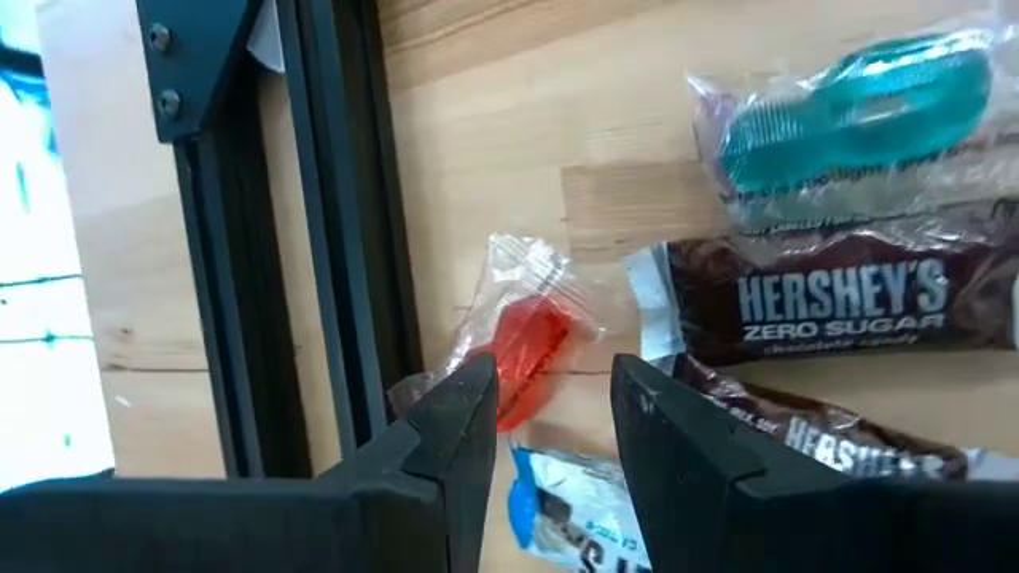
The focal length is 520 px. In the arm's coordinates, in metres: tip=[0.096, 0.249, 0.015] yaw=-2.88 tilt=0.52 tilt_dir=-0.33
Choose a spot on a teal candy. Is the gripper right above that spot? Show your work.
Teal candy: pixel (894, 105)
Spot straight below the gripper: (601, 355)
Offset right in the picture ≈ 0.059 m
Offset up in the picture ≈ 0.055 m
Picture right, in the arm's axes = (cos(yaw), sin(yaw)) = (cos(-2.88), sin(-2.88)) = (-0.966, -0.259)
Picture up, in the arm's axes = (-sin(yaw), cos(yaw)) = (0.259, -0.966)
Move = offset right * picture right + offset up * picture up = 0.059 * (-0.966, -0.259) + 0.055 * (0.259, -0.966) = (-0.043, -0.068) m
New position = tip + move = (0.096, 0.249) + (-0.043, -0.068) = (0.053, 0.181) m
Length of the move = sqrt((-0.043)^2 + (-0.068)^2) = 0.080 m
Lined up (within 0.02 m)? 0.080 >= 0.02, so no
